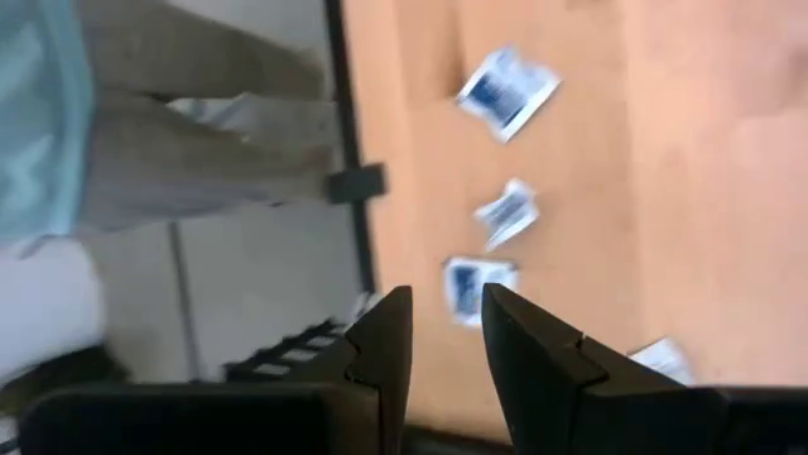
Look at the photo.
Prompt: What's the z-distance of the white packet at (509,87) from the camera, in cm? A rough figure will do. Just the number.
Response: 25

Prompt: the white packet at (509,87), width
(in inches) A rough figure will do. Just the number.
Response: 2

